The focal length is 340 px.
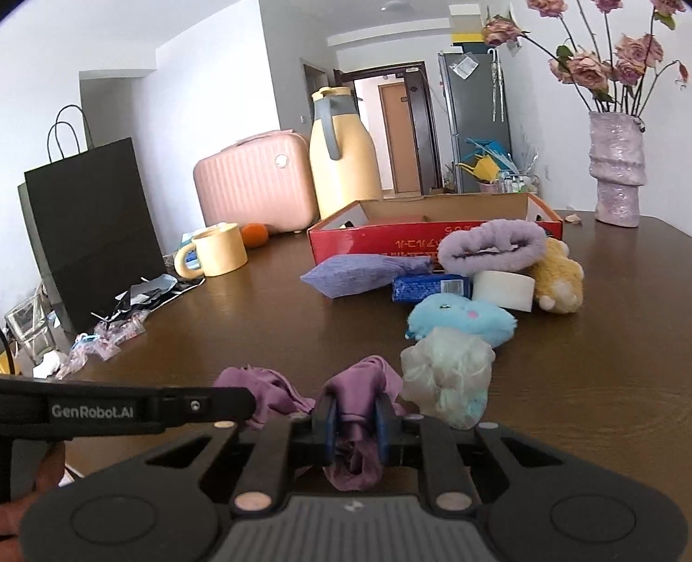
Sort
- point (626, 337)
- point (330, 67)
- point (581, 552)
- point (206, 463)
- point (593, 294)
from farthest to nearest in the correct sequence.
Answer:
point (330, 67) > point (593, 294) > point (626, 337) > point (206, 463) > point (581, 552)

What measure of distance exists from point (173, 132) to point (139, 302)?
3359 mm

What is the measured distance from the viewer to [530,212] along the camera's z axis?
1.687 feet

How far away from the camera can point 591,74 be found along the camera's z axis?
0.364 meters

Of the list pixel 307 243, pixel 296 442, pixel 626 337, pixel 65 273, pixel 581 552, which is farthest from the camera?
pixel 307 243

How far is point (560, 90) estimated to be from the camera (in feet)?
3.983

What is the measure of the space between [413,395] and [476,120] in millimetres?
3160

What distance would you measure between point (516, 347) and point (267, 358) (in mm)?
225

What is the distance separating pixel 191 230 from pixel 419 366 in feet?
12.232

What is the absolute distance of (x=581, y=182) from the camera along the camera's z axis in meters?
1.189

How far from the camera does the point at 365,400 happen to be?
12.7 cm

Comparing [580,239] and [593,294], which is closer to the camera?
[593,294]

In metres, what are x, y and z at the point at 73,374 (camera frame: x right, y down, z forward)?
(-0.375, 0.113, 0.343)

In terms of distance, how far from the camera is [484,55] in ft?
7.863

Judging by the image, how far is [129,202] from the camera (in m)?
0.581

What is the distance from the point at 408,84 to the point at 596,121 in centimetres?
440.3

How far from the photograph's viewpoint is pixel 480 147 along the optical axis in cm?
243.1

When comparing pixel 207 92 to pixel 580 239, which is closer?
pixel 580 239

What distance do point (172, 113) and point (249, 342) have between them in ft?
11.912

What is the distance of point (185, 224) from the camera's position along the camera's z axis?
11.290 ft

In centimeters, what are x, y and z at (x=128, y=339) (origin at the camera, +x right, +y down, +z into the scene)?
(-31.1, 7.4, 41.2)

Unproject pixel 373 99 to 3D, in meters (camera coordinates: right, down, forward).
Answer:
(0.398, -2.788, 4.683)

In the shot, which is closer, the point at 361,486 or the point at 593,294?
the point at 361,486
